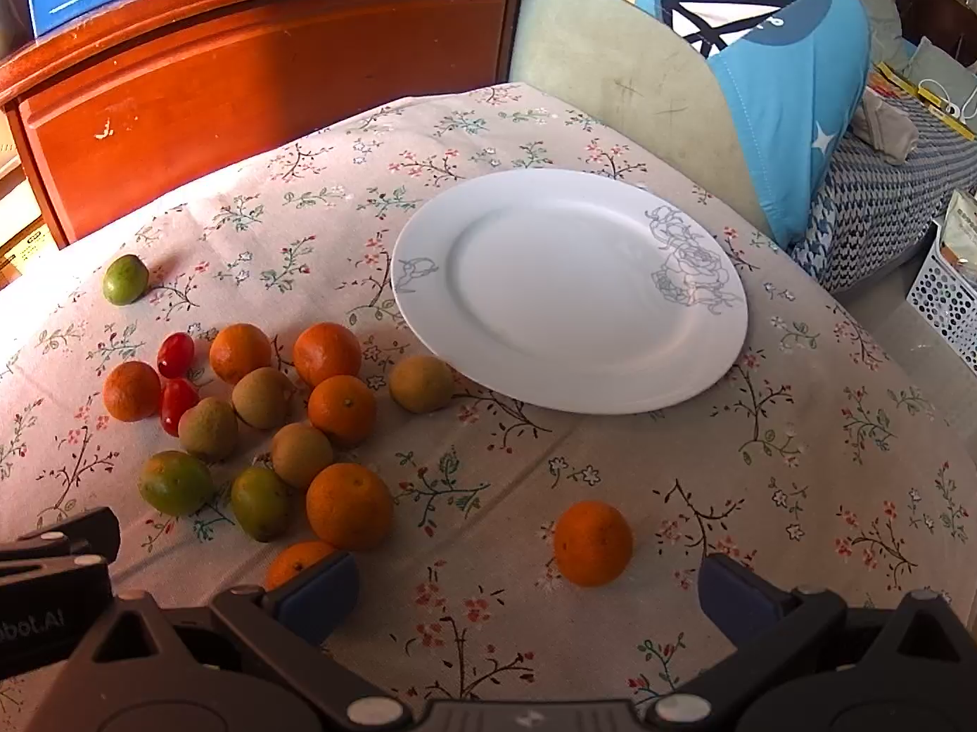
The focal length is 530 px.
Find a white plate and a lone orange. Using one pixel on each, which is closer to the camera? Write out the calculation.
White plate: at (570, 289), depth ≈ 28.8 cm
Lone orange: at (593, 543), depth ≈ 18.5 cm
Compare the depths: 18.5 < 28.8
Closer to the camera: lone orange
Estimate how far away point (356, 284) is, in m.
0.279
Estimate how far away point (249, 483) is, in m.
0.186
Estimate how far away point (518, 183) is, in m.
0.324
